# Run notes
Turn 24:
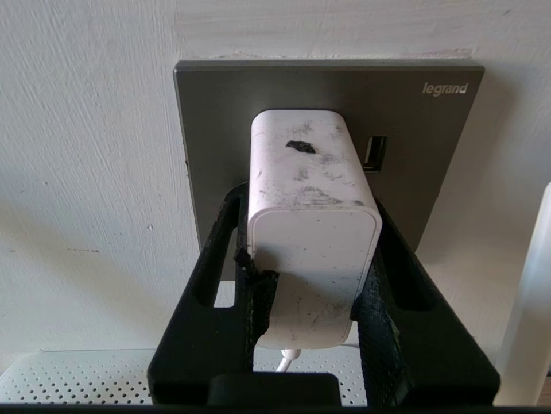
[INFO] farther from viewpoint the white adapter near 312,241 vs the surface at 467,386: the white adapter near 312,241
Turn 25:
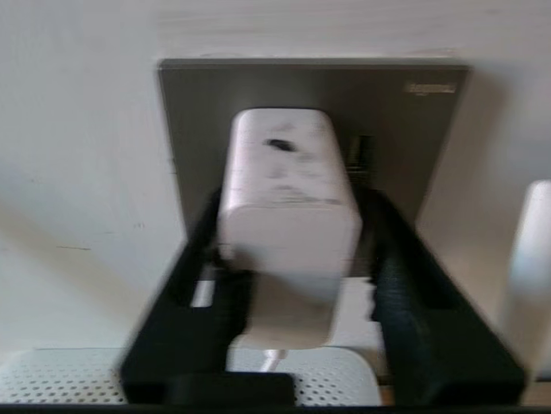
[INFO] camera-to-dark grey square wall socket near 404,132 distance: 5 in
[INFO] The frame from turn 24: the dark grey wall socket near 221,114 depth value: 4 in
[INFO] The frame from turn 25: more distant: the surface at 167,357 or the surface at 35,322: the surface at 35,322
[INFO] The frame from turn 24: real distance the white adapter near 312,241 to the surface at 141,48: 3 in
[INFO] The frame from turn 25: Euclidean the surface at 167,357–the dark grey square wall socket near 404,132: 4 in
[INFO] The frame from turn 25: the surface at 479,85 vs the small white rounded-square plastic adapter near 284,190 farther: the surface at 479,85
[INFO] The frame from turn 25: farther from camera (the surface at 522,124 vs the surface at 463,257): the surface at 463,257
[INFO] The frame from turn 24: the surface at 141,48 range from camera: 4 in
